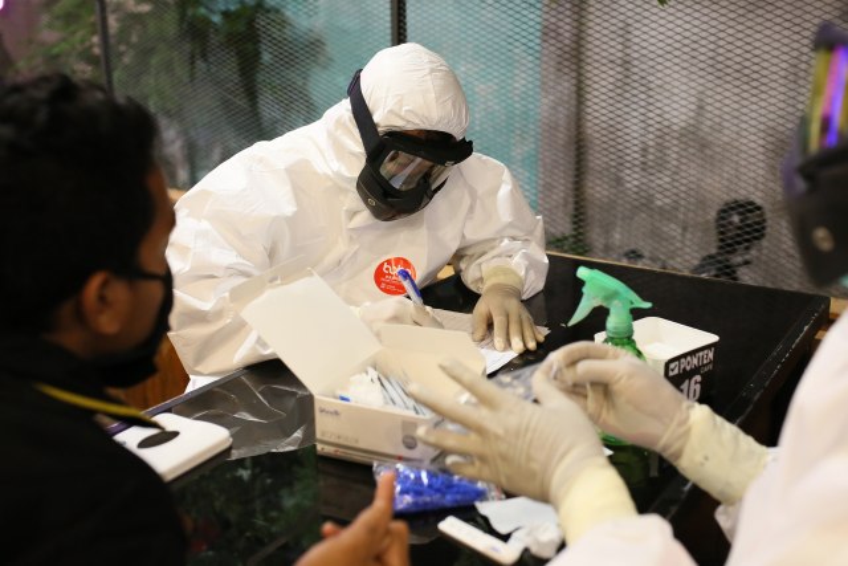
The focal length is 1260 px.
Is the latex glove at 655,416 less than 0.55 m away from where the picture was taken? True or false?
False.
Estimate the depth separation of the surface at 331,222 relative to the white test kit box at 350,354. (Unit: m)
That's about 0.50 m.
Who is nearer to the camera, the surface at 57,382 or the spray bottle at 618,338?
That would be the surface at 57,382.
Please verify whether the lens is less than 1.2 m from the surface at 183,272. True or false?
False.
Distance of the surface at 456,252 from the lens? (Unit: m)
2.03 m.
